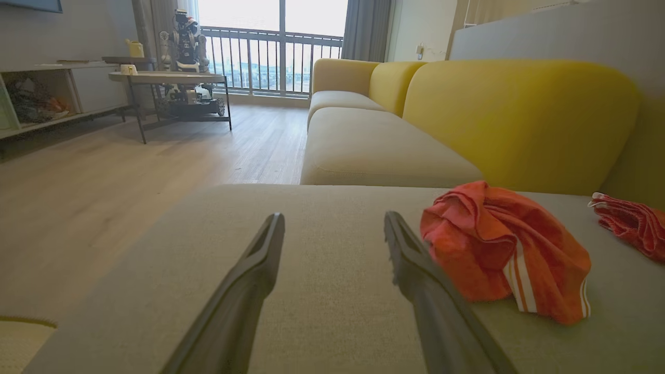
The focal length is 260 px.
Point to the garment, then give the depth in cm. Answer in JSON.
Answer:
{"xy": [499, 250], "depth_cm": 25.9}

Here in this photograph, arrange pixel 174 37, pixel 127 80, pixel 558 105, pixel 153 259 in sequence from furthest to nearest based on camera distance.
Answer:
1. pixel 174 37
2. pixel 127 80
3. pixel 558 105
4. pixel 153 259

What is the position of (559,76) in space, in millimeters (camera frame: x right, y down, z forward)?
(593, -266, 631)

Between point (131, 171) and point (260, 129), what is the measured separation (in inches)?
45.41

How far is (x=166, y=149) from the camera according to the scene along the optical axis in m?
1.734

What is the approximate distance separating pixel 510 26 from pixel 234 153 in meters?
1.708

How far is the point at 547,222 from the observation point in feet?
0.877

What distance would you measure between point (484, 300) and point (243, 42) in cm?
397.3

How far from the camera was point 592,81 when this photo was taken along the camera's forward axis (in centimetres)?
60.9

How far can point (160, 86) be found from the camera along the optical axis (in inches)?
96.82

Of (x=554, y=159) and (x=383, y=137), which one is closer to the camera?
(x=554, y=159)

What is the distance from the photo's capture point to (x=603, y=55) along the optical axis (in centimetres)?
72.2

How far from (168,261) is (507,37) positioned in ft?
5.055

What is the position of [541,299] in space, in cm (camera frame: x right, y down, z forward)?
(21.2, 12.2, 24.6)

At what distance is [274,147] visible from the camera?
1948 mm

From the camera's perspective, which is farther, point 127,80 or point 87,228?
point 127,80

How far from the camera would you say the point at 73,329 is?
229mm

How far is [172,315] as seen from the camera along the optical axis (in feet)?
0.801
